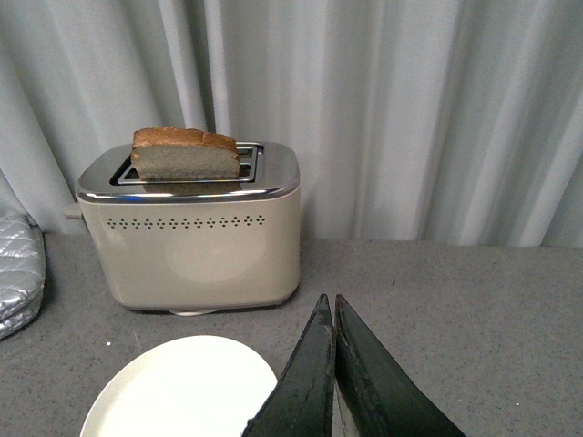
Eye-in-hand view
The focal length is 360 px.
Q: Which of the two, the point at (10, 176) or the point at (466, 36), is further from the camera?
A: Looks like the point at (10, 176).
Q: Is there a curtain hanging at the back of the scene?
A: Yes, a pale curtain hangs across the back.
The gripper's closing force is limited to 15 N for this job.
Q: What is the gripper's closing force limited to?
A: The closing force is limited to 15 N.
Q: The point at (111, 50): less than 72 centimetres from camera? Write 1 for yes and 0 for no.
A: 1
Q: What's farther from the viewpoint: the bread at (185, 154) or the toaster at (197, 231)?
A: The toaster, it's more distant.
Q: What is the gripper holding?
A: Nothing
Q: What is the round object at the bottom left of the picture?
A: It is a plain white plate.
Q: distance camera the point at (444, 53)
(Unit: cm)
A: The depth is 45.7 centimetres.
